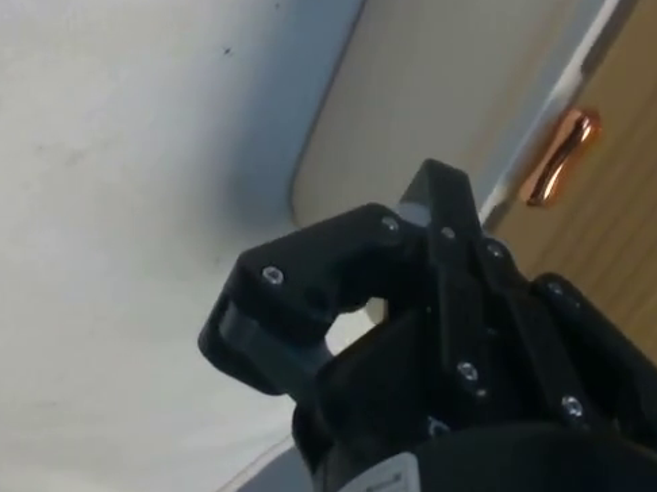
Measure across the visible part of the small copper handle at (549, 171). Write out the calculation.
Actual size ~ 4.4 cm
Edges: (528, 205), (590, 109)
Size in the image = sqrt((590 - 528)**2 + (205 - 109)**2) = 114 px
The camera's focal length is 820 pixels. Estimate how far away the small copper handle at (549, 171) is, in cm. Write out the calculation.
Distance = focal length * actual size / size in the image = 820 * 4.4 / 114 = 31.6 cm
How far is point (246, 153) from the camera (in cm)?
44.6
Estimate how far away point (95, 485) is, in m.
0.598
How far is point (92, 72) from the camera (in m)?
0.360
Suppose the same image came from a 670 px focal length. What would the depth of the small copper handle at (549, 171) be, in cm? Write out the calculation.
Distance = focal length * actual size / size in the image = 670 * 4.4 / 114 = 25.9 cm
